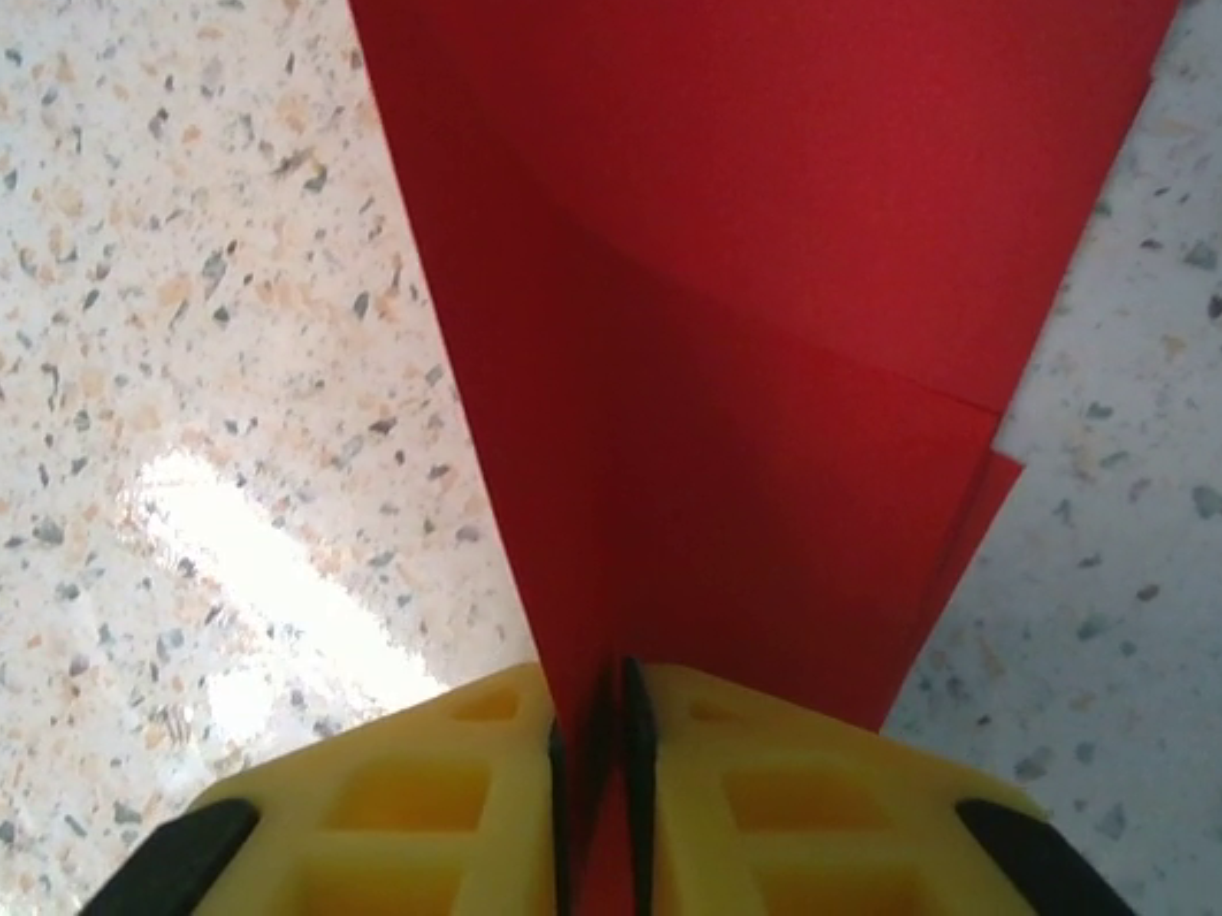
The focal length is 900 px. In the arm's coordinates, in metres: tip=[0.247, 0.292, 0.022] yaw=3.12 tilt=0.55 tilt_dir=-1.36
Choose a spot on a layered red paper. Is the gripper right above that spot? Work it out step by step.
Layered red paper: at (760, 100)
Where the gripper would land: (601, 707)
Error right in the picture ≈ 0.018 m
Error up in the picture ≈ 0.066 m
Picture right, in the arm's axes = (cos(yaw), sin(yaw)) = (cos(3.12), sin(3.12)) = (-1.000, 0.022)
Picture up, in the arm's axes = (-sin(yaw), cos(yaw)) = (-0.022, -1.000)
Move = error right · picture right + error up · picture up = 0.018 · (-1.000, 0.022) + 0.066 · (-0.022, -1.000) = (-0.019, -0.066) m
Target = tip + move = (0.247, 0.292) + (-0.019, -0.066) = (0.228, 0.226) m
Distance to move = √((-0.019)² + (-0.066)²) = 0.069 m
Lined up (within 0.02 m)? 0.069 ≥ 0.02, so no
